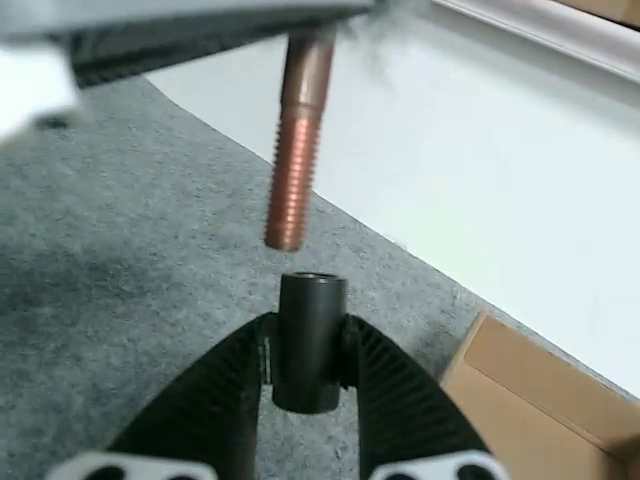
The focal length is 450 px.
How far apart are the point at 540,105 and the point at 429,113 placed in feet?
0.363

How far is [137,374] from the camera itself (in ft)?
0.833

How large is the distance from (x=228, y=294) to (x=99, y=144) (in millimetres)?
242

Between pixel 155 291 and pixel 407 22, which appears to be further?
pixel 407 22

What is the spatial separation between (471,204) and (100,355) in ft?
1.281

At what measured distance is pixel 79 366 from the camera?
24.5 centimetres

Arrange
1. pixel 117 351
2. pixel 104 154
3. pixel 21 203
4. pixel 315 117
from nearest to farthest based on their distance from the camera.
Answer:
pixel 315 117
pixel 117 351
pixel 21 203
pixel 104 154

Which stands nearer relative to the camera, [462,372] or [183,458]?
[183,458]

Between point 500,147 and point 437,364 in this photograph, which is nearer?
point 437,364

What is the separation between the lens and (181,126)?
591mm

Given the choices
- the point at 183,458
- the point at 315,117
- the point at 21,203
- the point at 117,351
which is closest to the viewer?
the point at 183,458

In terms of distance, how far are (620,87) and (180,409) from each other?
462 mm

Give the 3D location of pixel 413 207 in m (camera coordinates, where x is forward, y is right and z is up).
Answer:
(0.530, 0.094, 0.039)

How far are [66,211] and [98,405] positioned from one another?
18.4cm

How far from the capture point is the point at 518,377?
1.228ft

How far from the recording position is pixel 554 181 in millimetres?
459

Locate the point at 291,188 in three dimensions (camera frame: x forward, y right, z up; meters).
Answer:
(0.099, -0.009, 0.011)

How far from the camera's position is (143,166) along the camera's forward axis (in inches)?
18.15

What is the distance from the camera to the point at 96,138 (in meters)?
0.471

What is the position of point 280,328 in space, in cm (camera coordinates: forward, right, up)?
(12.0, -1.4, -2.3)

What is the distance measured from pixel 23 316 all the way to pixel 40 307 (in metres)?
0.011

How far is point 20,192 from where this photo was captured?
1.144 feet

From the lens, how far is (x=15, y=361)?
233 mm
